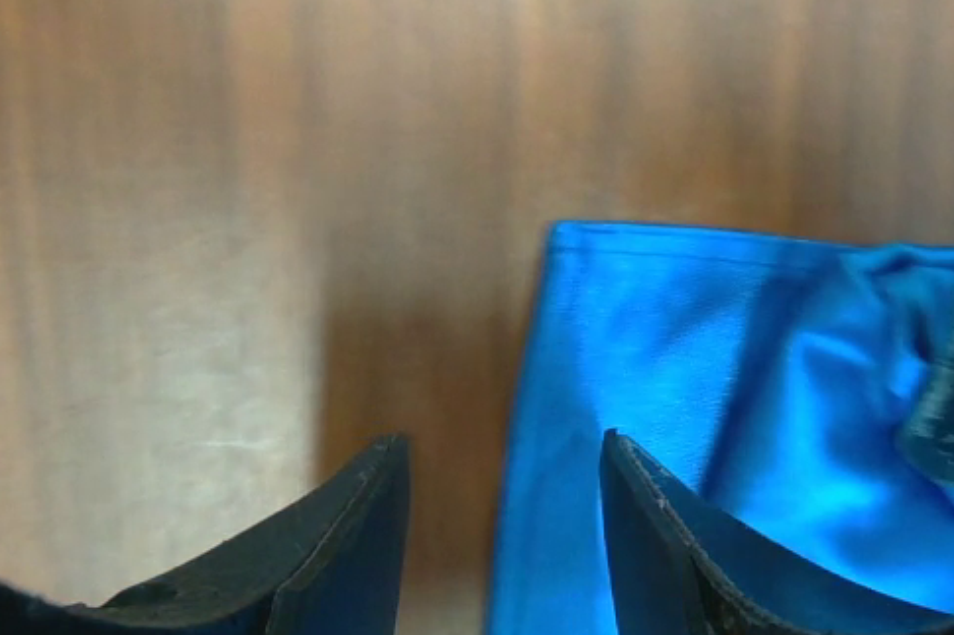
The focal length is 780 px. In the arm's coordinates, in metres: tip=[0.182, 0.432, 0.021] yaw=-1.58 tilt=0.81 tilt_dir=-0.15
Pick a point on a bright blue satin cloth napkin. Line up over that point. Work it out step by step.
Bright blue satin cloth napkin: at (758, 360)
Going straight down, the gripper lands at: (496, 442)
Offset right in the image ≈ 0.056 m
Offset up in the image ≈ 0.017 m
Image right, in the arm's axes = (cos(yaw), sin(yaw)) = (cos(-1.58), sin(-1.58)) = (-0.009, -1.000)
Image up, in the arm's axes = (-sin(yaw), cos(yaw)) = (1.000, -0.009)
Move = offset right × image right + offset up × image up = 0.056 × (-0.009, -1.000) + 0.017 × (1.000, -0.009) = (0.016, -0.056) m
Target = tip + move = (0.182, 0.432) + (0.016, -0.056) = (0.198, 0.376) m
Distance to move = √(0.016² + (-0.056)²) = 0.058 m
Already lined up (within 0.02 m)? 0.058 ≥ 0.02, so no
